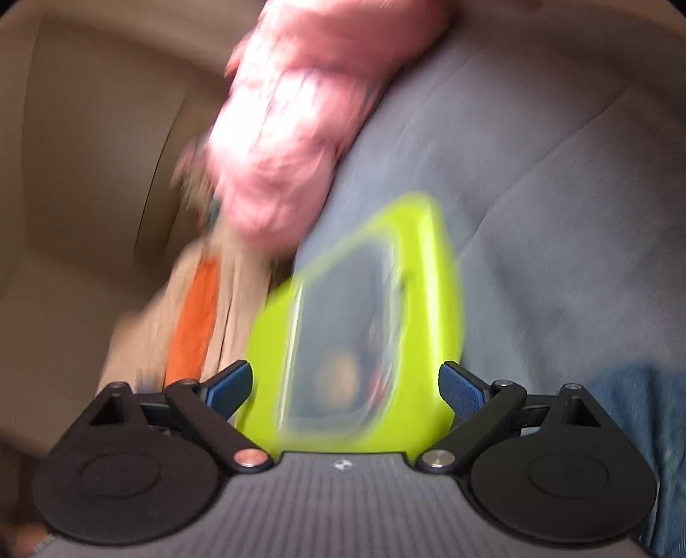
distance camera the orange strip at 193,330
(Unit: inches) No need to be exact. 36 inches
Straight-line distance, point 197,152 to point 217,55? (Unit: inches) No need to be exact. 24 inches
Is point 217,55 nearer to the point the photo was taken from than point 197,152? Yes or no? yes
